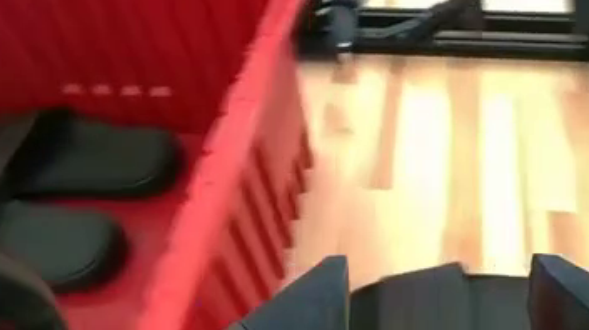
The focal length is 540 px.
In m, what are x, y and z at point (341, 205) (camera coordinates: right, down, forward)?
(0.047, 0.040, 0.527)

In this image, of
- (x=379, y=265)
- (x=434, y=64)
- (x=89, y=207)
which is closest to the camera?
(x=379, y=265)

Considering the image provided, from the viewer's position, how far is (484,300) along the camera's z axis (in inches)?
15.89

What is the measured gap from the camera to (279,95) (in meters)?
0.394

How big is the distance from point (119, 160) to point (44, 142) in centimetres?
8.2

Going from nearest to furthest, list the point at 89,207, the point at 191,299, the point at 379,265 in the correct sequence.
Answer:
the point at 191,299
the point at 379,265
the point at 89,207

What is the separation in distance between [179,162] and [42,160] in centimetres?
12.8

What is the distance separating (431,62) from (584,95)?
18.6cm

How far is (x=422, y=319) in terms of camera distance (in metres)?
0.375

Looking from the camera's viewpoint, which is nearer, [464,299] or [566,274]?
[566,274]

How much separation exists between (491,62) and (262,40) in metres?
0.378

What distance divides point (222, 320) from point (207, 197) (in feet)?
0.264

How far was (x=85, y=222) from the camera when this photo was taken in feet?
1.707

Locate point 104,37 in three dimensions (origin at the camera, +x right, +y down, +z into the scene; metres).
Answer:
(-0.168, -0.115, 0.530)

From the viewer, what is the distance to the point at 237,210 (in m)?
0.327

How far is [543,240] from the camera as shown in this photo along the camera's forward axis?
0.463 m

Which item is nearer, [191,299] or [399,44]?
[191,299]

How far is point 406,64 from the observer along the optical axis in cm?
65.7

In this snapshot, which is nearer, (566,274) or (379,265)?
(566,274)

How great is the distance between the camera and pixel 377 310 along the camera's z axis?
402 mm

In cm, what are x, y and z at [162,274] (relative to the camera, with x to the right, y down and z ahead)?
(-5.9, 5.0, 26.0)

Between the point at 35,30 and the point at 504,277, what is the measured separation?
0.473 meters

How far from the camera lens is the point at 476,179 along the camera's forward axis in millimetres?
523
